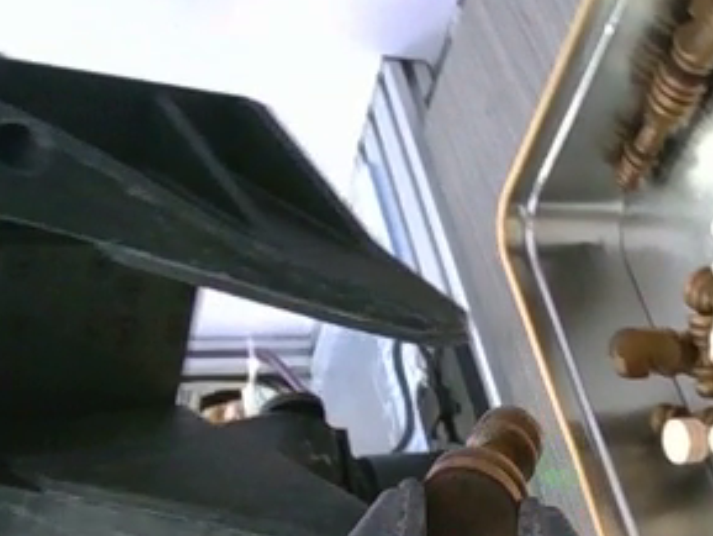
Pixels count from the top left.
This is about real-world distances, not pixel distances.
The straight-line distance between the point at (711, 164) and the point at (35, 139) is 24 centimetres.
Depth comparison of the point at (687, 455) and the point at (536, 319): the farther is the point at (536, 319).
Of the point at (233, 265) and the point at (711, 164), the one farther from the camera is the point at (711, 164).
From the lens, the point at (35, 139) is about 19 centimetres away.
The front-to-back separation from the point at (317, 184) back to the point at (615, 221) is 18 centimetres.
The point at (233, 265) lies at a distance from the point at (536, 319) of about 20 centimetres.
